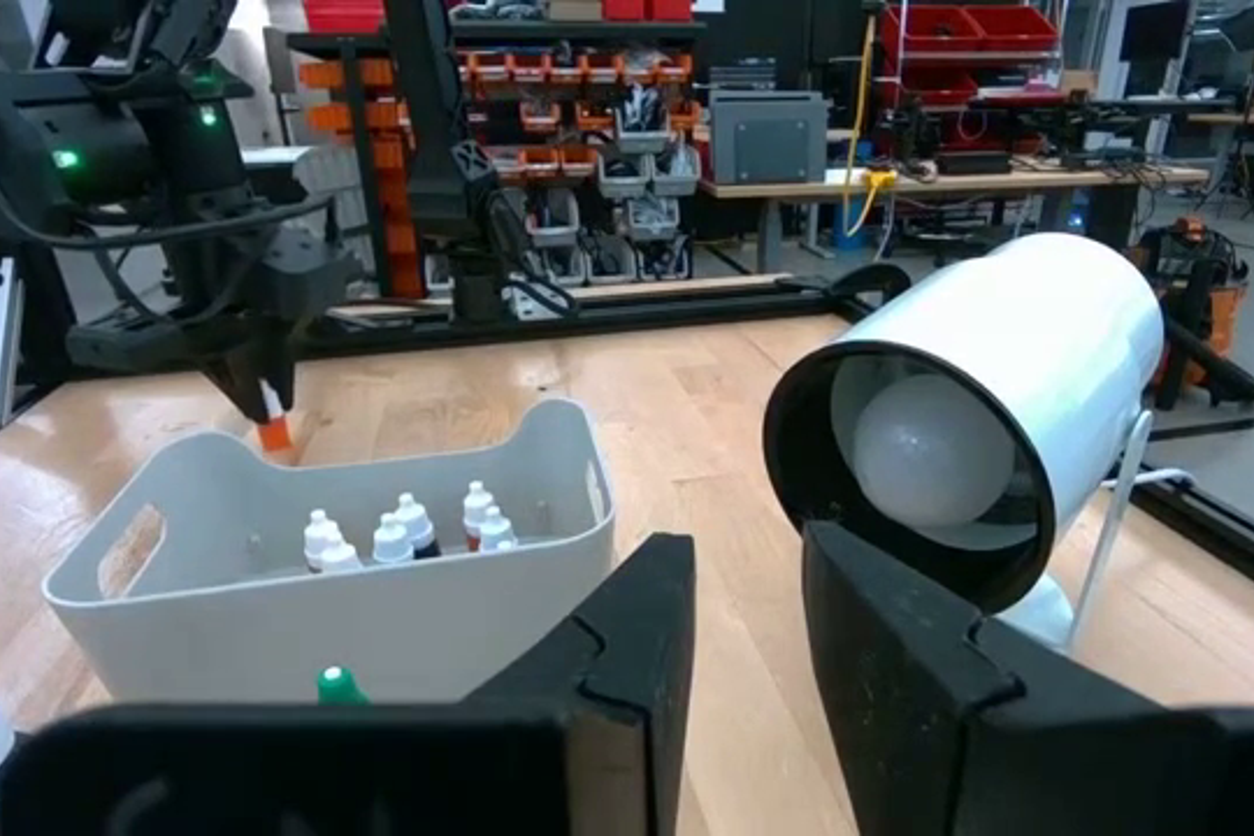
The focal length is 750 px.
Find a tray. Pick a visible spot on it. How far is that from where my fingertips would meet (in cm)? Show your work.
Where the fingertips would meet: at (748, 549), depth ≈ 10.9 cm
Tray: at (205, 546), depth ≈ 35.8 cm
Ahead = object depth − fingertip depth = 35.8 − 10.9 = 24.9 cm
Right of the fingertips ≈ -23.6 cm
Down from the fingertips ≈ 4.2 cm
Straight-line distance = √(ahead² + right² + down²) = √(24.9² + (-23.6)² + 4.2²) = 34.6 cm
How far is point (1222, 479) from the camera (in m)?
1.89
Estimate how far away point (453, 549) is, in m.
0.39
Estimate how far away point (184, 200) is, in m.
0.41
